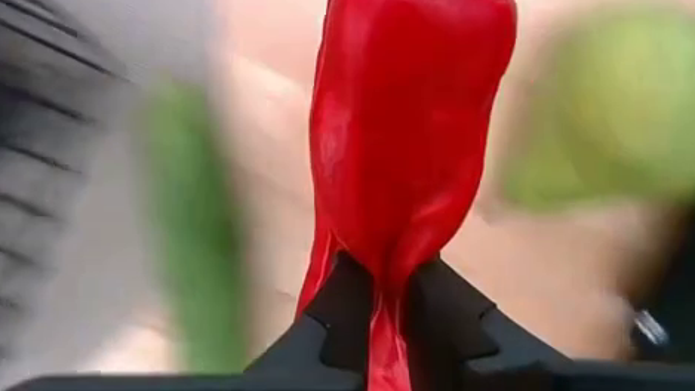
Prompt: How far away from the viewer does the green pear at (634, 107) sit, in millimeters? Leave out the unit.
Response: 161

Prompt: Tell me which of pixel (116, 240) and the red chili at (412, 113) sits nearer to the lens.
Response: red chili at (412, 113)

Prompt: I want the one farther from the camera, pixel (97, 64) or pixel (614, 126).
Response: pixel (97, 64)

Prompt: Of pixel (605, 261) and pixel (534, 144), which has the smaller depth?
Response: pixel (534, 144)

